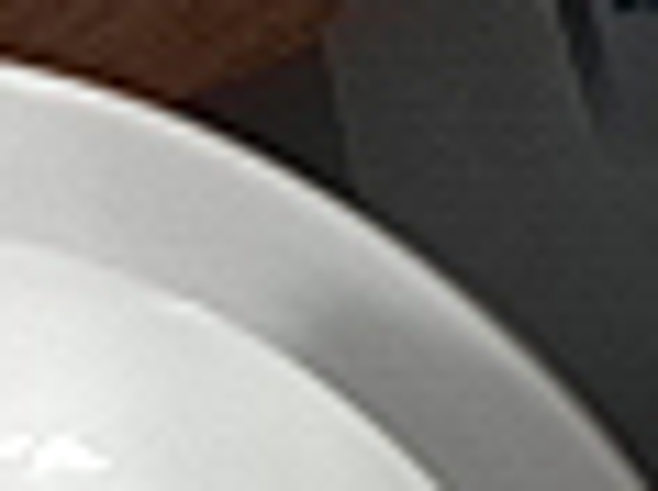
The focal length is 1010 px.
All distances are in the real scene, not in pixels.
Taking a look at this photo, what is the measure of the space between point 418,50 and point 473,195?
8.2 centimetres

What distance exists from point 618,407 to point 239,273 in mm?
315

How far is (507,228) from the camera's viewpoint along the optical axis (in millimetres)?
453

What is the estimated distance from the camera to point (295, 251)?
0.423ft

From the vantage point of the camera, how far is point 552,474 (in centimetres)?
12.0

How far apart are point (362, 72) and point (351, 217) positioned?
39.3 cm

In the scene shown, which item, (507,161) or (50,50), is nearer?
(507,161)

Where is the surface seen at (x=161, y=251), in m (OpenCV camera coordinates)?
(-0.022, 0.001, 0.142)

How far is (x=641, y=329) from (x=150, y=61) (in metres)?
0.60

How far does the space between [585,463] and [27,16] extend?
0.86 meters

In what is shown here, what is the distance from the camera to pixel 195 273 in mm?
140

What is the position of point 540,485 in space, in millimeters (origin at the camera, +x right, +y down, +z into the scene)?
(26, 30, 120)

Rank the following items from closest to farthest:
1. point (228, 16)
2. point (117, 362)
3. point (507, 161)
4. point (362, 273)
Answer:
point (362, 273)
point (117, 362)
point (507, 161)
point (228, 16)

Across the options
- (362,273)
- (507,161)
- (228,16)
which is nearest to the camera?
(362,273)

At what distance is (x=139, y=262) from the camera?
0.480 ft

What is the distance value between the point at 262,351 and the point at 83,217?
0.03 metres

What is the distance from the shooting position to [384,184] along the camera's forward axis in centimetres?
48.5

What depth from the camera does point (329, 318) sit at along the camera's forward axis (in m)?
0.13

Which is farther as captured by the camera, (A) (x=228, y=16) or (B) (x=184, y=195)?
(A) (x=228, y=16)

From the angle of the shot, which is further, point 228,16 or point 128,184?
point 228,16

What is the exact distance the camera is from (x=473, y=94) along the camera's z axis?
18.80 inches

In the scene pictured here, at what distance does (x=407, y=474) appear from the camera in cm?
14.7

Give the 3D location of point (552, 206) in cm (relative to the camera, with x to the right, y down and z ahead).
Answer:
(10.1, -1.8, 45.0)
